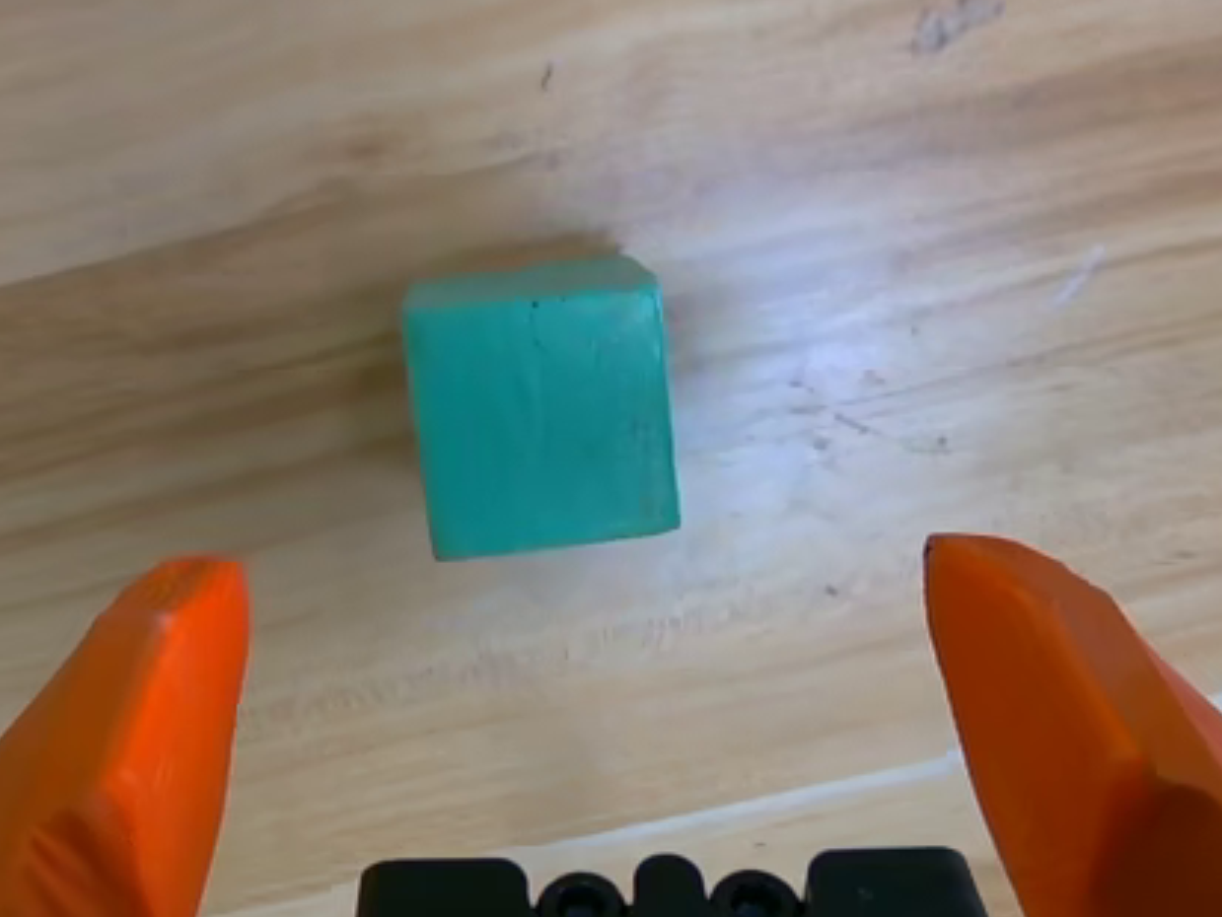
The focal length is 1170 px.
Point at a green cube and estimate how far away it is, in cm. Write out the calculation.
Pixel: (539, 406)
Opposite edges: (415, 421), (671, 392)
Size in pixels = sqrt((671 - 415)^2 + (421 - 392)^2) = 258 px
Real size ≈ 4.0 cm
Depth = focal length * real size / size in pixels = 1170 * 4.0 / 258 = 18.1 cm
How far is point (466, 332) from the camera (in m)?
0.175
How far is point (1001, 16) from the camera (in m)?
0.202
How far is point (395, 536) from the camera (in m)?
0.229
